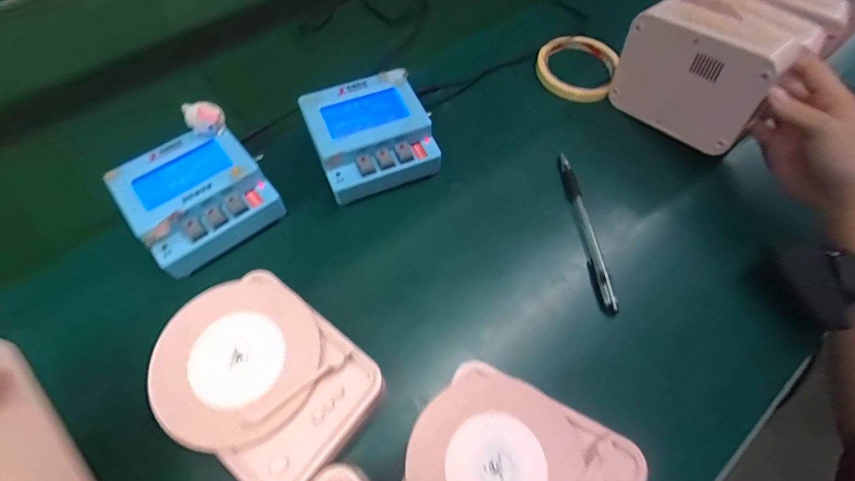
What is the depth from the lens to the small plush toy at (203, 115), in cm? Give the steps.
Opposite edges: (184, 117), (225, 117)
True span parallel to the image plane ≈ 3.5 cm
Span in pixels = 225 - 184 = 41 px
Focal length ≈ 410 px
Depth = focal length × true span / span in pixels = 410 × 3.5 / 41 = 35.0 cm
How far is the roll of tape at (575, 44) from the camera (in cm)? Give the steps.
Opposite edges: (535, 65), (617, 65)
True span parallel to the image plane ≈ 9.2 cm
Span in pixels = 617 - 535 = 82 px
Depth = focal length × true span / span in pixels = 410 × 9.2 / 82 = 46.0 cm
